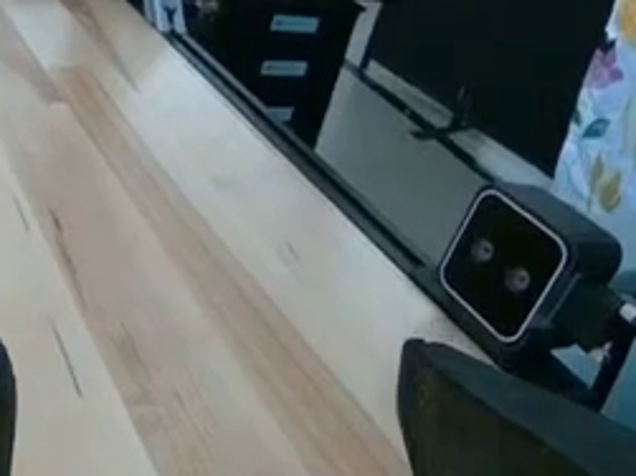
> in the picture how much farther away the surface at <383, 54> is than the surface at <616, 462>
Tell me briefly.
Around 121.6 inches, I think.
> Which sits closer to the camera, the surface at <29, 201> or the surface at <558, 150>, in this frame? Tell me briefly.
The surface at <29, 201>, by the look of it.
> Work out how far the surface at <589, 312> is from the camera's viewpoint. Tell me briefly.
11.7 inches from the camera.
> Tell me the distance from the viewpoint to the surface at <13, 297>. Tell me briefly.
10.4 inches, roughly.
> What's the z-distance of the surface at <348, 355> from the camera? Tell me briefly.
Approximately 11.5 inches.
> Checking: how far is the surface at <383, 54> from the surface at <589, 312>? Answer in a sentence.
I get 116.5 inches.
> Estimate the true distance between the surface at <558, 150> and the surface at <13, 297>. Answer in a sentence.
The distance is about 93.8 inches.
